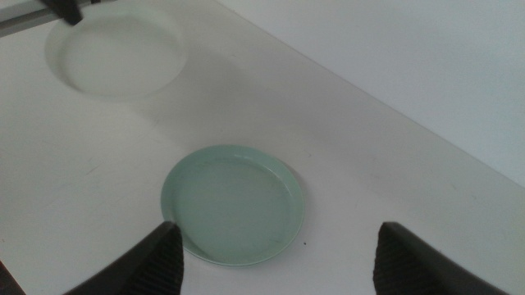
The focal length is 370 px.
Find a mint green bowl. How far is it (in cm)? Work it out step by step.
Location: (232, 204)
Edge pixels: (161, 205), (304, 205)
Size in the image = 304 - 161 = 143 px
Real size ≈ 18.8 cm
Distance = focal length × real size / size in the image = 370 × 18.8 / 143 = 48.6 cm
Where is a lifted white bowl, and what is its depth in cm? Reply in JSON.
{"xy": [115, 49], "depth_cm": 61.5}
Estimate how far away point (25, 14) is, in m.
0.740
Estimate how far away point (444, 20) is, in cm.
54.5
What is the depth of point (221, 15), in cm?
81.0
